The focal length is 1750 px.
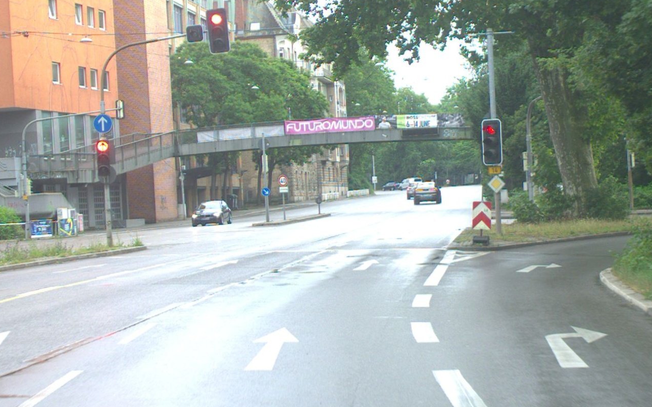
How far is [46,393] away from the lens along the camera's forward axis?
1372cm

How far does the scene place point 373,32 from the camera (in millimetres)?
58523

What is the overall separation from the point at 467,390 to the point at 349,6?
154 feet

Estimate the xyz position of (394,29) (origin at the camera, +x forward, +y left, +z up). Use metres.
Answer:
(57.53, -2.23, 5.70)

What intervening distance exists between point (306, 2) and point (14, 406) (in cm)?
4736

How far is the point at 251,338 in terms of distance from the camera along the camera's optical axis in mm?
18917

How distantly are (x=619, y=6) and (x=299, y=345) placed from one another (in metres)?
14.8

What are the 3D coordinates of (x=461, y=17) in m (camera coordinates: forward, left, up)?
(56.93, -4.40, 6.02)

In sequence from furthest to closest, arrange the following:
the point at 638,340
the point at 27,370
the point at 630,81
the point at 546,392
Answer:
the point at 630,81 → the point at 638,340 → the point at 27,370 → the point at 546,392

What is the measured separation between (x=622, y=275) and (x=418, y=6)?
104 ft

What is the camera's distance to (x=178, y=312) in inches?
924

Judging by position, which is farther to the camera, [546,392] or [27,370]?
[27,370]

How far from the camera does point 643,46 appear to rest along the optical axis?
3019 centimetres

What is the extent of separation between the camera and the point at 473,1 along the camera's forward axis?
66.5 meters

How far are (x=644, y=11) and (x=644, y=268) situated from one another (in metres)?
4.57

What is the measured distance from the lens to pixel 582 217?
63.8 m

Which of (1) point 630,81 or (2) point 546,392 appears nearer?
(2) point 546,392

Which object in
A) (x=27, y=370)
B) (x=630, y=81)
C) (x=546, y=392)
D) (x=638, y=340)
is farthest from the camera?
(x=630, y=81)

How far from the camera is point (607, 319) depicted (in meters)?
21.7

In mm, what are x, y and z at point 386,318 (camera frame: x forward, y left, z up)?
(22051, -765, -1438)

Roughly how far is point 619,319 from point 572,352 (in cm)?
472

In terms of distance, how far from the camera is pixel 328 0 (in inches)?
2310
